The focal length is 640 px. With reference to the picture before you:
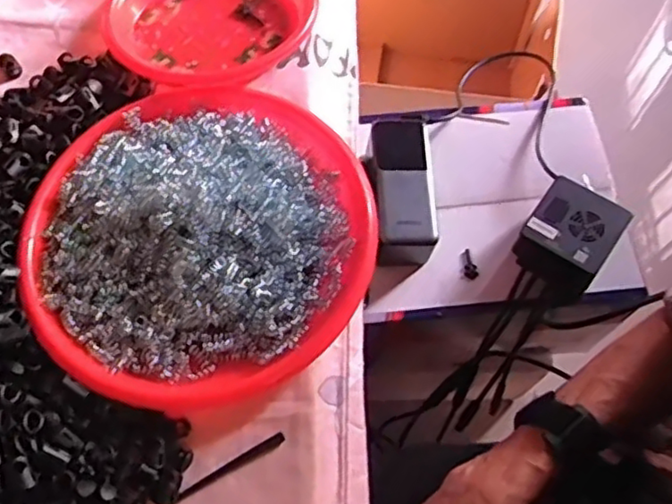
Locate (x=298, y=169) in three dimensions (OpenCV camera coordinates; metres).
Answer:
(-0.026, -0.057, 0.444)

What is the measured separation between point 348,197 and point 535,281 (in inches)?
9.58

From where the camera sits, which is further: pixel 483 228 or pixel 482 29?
pixel 482 29

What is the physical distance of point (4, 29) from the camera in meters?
0.53

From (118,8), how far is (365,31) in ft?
2.33

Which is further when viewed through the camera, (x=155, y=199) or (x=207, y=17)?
(x=207, y=17)

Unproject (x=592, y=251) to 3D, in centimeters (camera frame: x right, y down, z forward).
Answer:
(22.0, 0.0, 54.9)

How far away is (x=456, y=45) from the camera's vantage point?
110.7 centimetres

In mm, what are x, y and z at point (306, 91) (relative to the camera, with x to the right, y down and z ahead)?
(-23, -122, 489)

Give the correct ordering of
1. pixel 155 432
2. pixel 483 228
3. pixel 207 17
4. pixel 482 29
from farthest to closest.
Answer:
pixel 482 29, pixel 483 228, pixel 207 17, pixel 155 432

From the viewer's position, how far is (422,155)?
1.976 feet

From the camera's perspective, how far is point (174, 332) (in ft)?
1.31

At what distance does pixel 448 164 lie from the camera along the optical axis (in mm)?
631

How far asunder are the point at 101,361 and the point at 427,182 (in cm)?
32.4

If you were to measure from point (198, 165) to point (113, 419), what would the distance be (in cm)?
17.0

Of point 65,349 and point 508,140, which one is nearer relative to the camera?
point 65,349

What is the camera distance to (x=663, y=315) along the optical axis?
43.7 cm

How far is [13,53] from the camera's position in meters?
0.52

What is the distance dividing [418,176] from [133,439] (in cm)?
33.7

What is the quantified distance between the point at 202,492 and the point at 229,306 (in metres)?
0.11

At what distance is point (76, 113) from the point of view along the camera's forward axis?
45.9 cm

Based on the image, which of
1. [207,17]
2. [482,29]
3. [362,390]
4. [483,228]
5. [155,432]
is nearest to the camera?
[155,432]

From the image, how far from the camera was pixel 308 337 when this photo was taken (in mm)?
397
